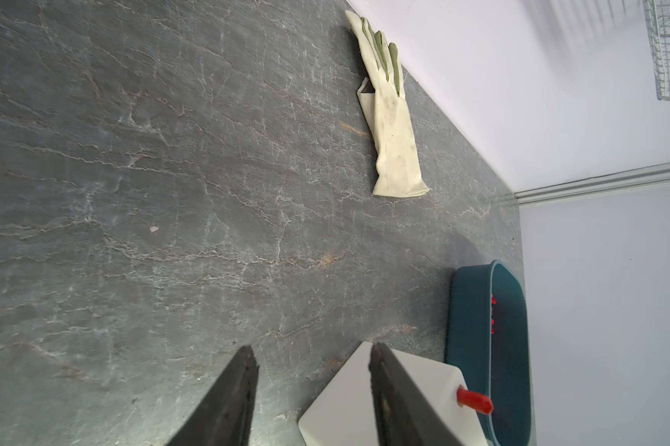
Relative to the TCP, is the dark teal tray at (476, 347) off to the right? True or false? True.
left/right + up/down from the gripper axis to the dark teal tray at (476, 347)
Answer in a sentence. The in-plane displacement from the gripper axis to the dark teal tray at (476, 347) amounts to 23.7 cm right and 23.1 cm down.
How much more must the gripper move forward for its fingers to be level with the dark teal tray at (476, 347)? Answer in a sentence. The fingertips would draw even with the dark teal tray at (476, 347) after a forward move of 18.1 cm.
